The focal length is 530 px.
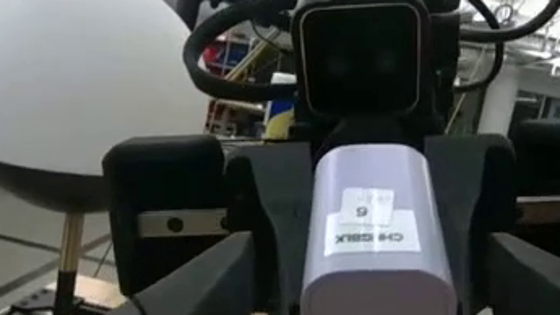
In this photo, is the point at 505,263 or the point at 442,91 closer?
the point at 505,263

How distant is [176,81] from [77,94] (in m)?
0.078

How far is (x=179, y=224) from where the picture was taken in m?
0.191

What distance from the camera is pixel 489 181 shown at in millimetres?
157

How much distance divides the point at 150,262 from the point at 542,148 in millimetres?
145

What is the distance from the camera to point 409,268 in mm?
89

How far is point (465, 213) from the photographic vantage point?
0.143 metres

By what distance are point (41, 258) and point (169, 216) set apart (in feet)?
10.126

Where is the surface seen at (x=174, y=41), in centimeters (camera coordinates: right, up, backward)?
(-9.0, 10.0, -46.2)

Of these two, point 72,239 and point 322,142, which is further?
point 72,239

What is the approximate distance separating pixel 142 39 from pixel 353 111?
11.70 inches

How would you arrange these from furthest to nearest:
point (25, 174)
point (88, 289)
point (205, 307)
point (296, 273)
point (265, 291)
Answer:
point (88, 289), point (25, 174), point (265, 291), point (296, 273), point (205, 307)

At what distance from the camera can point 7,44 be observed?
41.7 cm

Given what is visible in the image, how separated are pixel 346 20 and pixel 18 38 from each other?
0.326 meters

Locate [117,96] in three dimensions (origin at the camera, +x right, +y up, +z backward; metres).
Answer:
(-0.129, 0.049, -0.434)

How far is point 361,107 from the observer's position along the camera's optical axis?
0.655 feet

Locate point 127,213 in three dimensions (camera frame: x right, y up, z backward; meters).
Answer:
(-0.053, -0.020, -0.191)

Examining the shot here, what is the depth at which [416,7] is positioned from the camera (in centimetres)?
18.0

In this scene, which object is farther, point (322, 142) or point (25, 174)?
point (25, 174)

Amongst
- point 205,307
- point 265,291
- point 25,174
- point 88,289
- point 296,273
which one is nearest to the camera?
point 205,307

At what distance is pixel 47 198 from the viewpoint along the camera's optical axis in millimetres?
426

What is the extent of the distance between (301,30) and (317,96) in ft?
0.085

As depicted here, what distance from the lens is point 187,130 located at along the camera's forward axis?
1.474 feet
